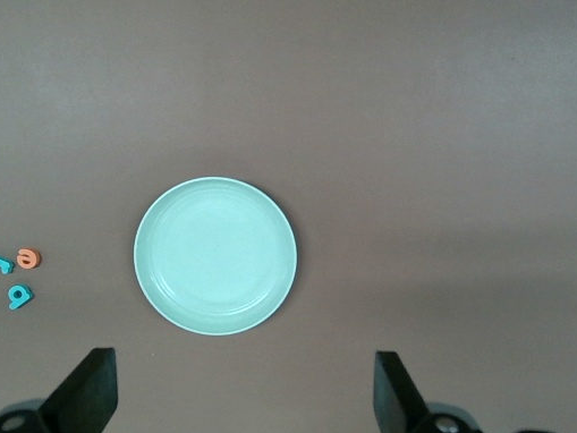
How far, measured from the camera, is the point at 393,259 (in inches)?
22.24

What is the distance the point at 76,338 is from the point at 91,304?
0.05 meters

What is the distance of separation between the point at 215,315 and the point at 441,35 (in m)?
0.44

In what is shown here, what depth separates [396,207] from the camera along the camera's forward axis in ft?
1.82

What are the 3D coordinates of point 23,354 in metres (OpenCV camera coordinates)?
(-0.356, 0.185, 0.582)

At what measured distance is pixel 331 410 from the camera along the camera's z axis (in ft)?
1.96

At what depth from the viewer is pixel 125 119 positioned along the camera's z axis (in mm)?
533

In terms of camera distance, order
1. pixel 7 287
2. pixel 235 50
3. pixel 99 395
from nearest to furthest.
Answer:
pixel 99 395 → pixel 235 50 → pixel 7 287

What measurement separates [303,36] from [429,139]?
0.652 ft

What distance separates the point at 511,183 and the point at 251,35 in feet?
1.22

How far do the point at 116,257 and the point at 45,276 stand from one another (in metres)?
0.10

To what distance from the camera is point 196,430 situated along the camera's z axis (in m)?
0.60

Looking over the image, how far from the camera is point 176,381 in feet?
1.93

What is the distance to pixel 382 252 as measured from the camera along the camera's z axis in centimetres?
56.3

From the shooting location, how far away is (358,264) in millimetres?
566

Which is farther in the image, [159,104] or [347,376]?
[347,376]

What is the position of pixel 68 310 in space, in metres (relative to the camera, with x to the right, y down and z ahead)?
(-0.290, 0.123, 0.572)

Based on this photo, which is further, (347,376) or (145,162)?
(347,376)

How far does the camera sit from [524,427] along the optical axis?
0.60 metres

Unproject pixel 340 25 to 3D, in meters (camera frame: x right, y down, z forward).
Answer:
(0.062, -0.230, 0.519)

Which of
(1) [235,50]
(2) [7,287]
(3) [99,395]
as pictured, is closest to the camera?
(3) [99,395]

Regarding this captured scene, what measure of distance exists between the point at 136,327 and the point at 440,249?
0.41 m
